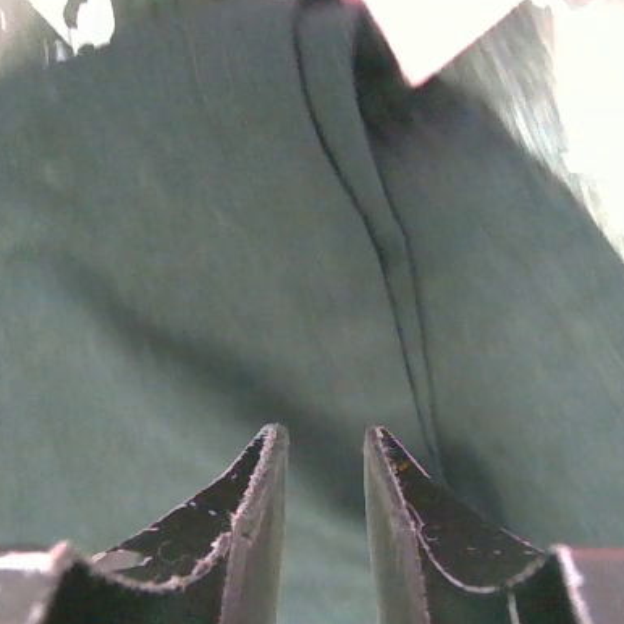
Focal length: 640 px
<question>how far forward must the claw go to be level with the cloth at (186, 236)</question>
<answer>About 5.0 centimeters, forward only.</answer>
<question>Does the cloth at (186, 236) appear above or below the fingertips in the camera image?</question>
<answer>The cloth at (186, 236) appears above the fingertips in the camera image.</answer>
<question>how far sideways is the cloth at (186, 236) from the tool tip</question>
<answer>Maybe 3.6 centimeters left.</answer>
